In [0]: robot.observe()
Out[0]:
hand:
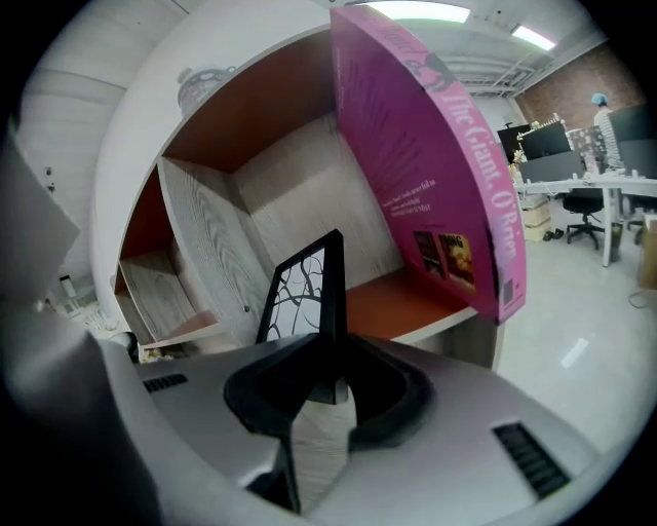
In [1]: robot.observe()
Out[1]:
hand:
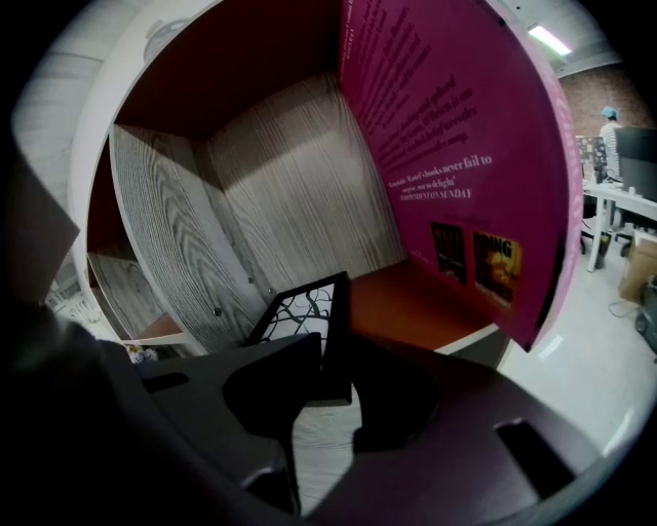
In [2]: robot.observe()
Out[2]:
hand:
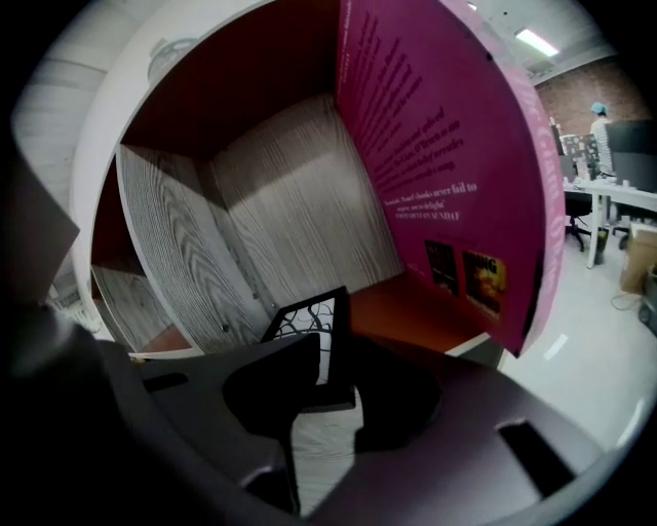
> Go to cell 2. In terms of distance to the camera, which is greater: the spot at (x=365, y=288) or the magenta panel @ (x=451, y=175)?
the spot at (x=365, y=288)
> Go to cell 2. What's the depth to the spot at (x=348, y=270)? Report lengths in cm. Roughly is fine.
about 20 cm
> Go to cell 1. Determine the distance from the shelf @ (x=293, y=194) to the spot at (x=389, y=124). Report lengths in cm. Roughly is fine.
about 12 cm
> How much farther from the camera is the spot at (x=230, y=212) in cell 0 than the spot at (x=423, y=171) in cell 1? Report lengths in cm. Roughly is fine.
10 cm
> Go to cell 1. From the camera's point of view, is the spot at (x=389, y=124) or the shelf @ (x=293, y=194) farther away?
the shelf @ (x=293, y=194)
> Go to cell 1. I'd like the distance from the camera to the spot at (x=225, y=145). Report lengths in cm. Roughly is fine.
about 15 cm
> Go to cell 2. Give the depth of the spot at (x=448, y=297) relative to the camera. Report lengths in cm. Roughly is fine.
about 12 cm
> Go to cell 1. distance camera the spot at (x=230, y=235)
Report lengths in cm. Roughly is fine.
about 17 cm
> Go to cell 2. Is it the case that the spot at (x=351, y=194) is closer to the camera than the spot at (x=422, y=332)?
no
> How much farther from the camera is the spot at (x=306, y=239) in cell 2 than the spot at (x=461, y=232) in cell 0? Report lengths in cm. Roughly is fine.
12 cm
